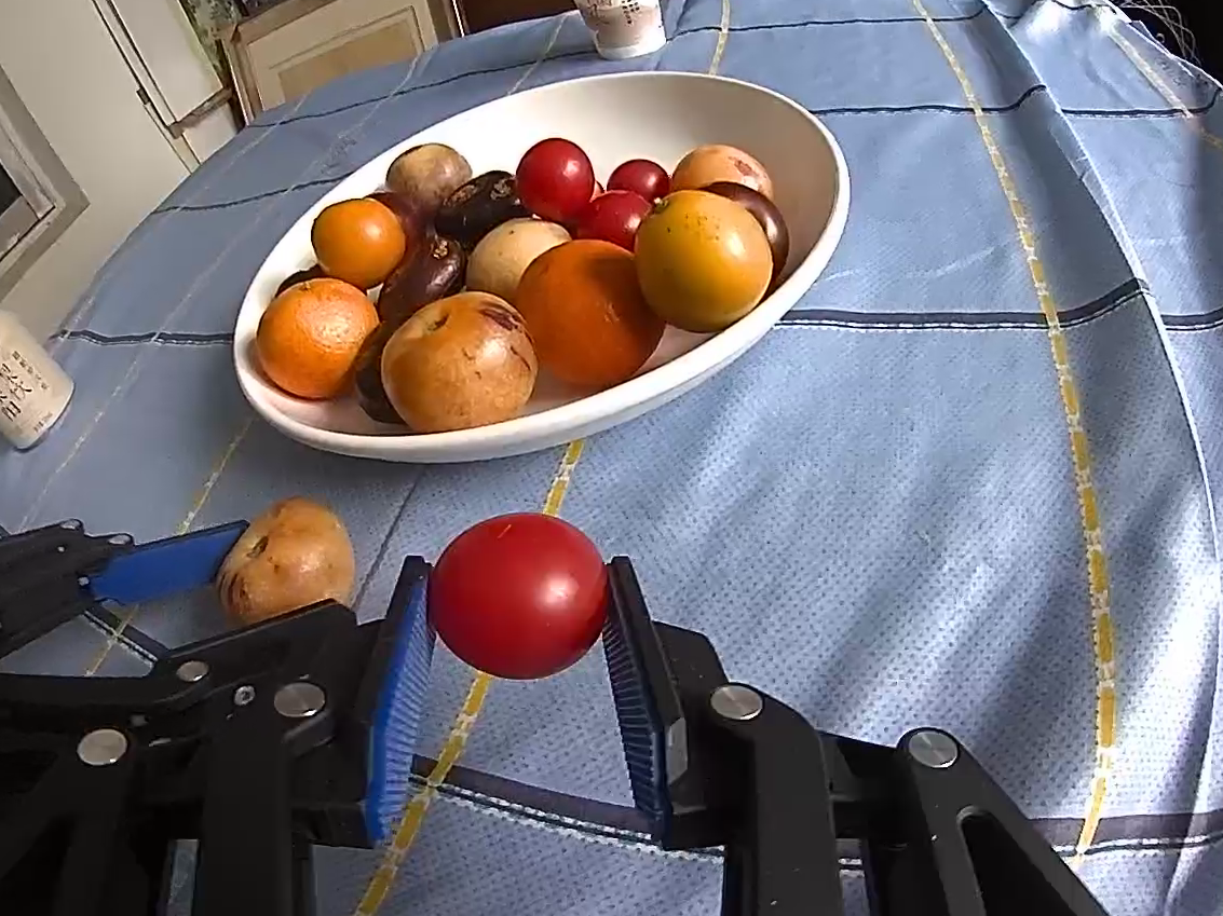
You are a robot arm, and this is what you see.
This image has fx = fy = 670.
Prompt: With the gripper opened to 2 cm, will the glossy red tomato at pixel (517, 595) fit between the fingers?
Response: no

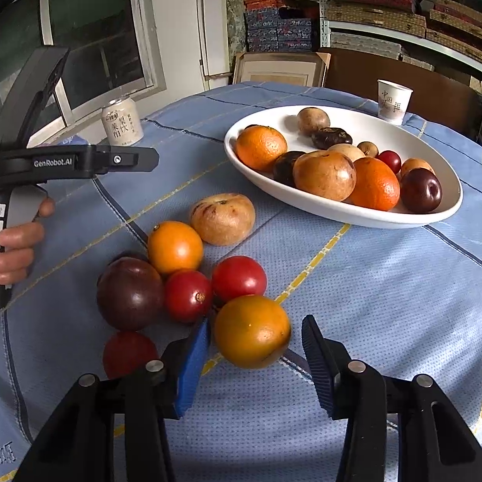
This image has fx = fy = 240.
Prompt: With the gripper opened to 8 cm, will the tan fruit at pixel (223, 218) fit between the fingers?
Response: yes

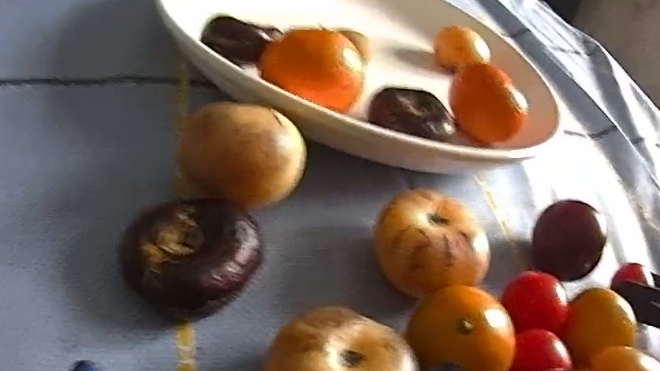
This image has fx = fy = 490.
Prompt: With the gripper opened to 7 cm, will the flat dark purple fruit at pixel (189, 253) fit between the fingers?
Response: yes

